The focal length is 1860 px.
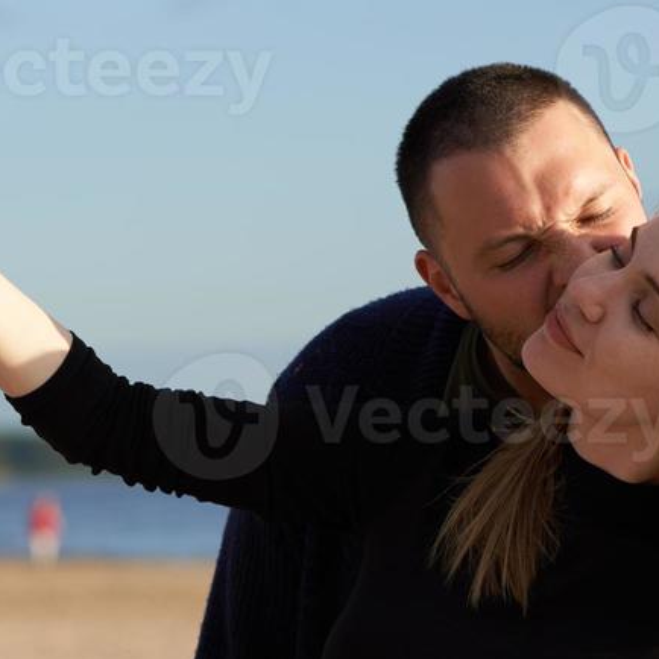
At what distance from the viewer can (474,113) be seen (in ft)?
8.91

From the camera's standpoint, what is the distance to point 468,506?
7.24ft

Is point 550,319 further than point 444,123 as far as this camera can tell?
No

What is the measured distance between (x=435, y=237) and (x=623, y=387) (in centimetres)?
64

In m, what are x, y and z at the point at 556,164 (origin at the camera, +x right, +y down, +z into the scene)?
(0.32, -0.23, 2.62)

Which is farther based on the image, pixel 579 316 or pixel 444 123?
pixel 444 123

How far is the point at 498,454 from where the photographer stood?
2.29 m

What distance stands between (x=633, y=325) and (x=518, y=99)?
2.18 ft

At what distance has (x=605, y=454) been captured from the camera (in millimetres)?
2204

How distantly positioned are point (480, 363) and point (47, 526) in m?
37.2

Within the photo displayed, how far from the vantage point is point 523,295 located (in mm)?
2556

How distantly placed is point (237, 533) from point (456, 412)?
1.64ft

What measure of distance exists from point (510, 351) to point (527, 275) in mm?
106

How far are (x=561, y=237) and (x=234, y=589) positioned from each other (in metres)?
0.75

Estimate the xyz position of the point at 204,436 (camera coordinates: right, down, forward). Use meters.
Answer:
(-0.16, 0.13, 2.32)

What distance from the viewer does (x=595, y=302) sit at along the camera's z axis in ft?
7.15

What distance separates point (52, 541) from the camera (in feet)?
129

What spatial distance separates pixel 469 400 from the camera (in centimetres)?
251

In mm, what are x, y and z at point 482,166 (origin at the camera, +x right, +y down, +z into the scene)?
(216, -231, 2660)

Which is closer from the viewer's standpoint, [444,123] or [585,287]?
[585,287]

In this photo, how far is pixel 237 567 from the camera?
282 centimetres
